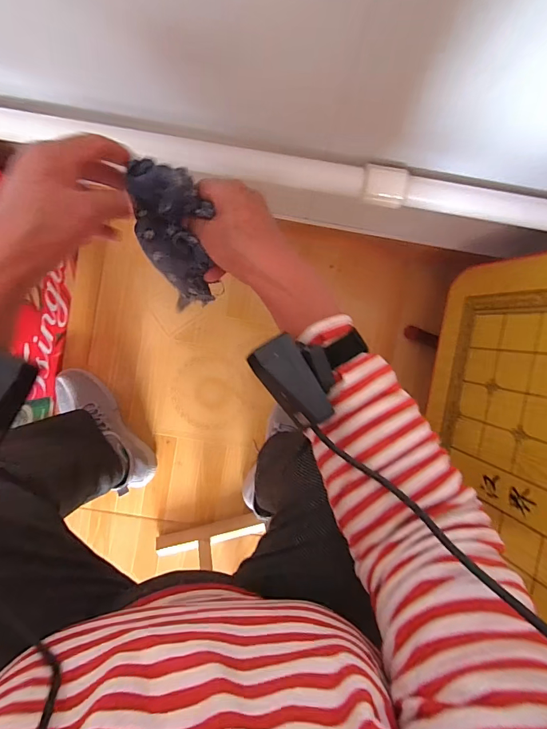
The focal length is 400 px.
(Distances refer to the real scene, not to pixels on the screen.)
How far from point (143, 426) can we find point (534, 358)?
0.661m

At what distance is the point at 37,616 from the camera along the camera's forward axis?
1.217 ft

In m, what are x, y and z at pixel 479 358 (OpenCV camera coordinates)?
(0.293, -0.009, 0.561)

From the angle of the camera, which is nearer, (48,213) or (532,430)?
(48,213)

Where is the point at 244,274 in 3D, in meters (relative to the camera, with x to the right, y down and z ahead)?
(-0.024, -0.072, 0.317)

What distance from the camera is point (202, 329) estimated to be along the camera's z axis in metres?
0.773

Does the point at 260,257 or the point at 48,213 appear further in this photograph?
the point at 260,257

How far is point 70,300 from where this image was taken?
76.2 centimetres

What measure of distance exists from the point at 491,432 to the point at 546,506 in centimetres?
10.8

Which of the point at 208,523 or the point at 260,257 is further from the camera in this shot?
the point at 208,523

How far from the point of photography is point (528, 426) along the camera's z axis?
46.9 centimetres

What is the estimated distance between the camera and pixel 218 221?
0.320 metres

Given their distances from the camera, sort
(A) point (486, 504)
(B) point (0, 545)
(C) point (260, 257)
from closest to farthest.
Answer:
(C) point (260, 257) < (B) point (0, 545) < (A) point (486, 504)

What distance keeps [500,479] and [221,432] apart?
1.592 ft

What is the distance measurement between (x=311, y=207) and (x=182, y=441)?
1.628ft

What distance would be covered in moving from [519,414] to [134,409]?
0.648 m

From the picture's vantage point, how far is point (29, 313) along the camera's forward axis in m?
0.650

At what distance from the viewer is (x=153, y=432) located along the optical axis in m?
0.785

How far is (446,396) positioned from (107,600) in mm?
531

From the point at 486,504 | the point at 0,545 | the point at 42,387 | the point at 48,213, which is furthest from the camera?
the point at 42,387

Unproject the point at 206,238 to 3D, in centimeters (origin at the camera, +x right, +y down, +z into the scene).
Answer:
(-5.6, -10.5, 32.9)

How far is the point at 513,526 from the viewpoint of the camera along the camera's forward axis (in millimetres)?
469

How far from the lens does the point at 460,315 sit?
61.0 cm
